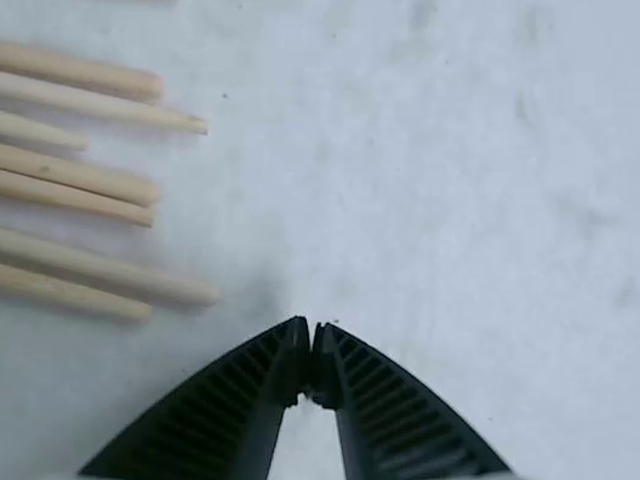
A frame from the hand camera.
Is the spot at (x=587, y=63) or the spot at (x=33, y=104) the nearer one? the spot at (x=33, y=104)
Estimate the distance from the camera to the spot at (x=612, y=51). 18.0cm
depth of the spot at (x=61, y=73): 12.8cm
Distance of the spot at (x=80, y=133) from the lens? 12.9cm
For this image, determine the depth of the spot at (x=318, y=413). 14.6cm
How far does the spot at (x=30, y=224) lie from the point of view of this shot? 12.6cm
